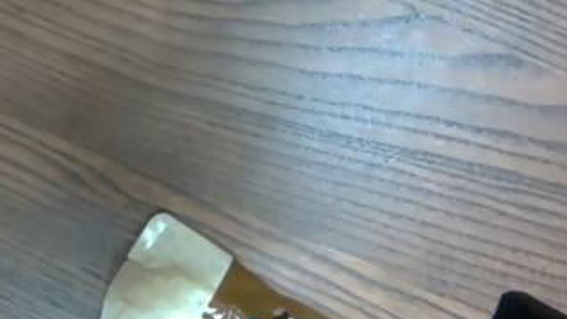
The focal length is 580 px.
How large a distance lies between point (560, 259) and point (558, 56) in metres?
0.098

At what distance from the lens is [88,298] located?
28.1 cm

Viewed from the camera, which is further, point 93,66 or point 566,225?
point 566,225

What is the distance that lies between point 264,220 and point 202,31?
0.096 meters

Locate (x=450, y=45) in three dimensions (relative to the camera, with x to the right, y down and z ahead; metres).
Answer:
(0.077, -0.054, 0.286)

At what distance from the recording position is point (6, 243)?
27.2 centimetres

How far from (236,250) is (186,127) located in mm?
65

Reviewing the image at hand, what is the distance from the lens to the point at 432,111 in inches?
11.41

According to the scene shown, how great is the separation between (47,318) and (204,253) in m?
0.086

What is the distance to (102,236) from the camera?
27.7 cm

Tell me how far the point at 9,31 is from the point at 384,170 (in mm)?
192

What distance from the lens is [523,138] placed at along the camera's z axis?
29.7 cm

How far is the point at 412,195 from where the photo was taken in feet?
0.965

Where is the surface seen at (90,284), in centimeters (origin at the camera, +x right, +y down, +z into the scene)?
(-9.6, 6.2, 28.0)

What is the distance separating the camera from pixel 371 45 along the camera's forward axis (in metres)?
0.281

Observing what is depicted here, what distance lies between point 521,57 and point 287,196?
0.421ft

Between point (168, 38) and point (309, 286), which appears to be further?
point (309, 286)

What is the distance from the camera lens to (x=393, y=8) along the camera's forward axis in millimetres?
280

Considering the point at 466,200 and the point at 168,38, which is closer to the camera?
the point at 168,38

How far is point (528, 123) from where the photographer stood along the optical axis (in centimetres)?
29.7

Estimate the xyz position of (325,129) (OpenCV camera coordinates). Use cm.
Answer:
(1.9, -1.5, 28.4)
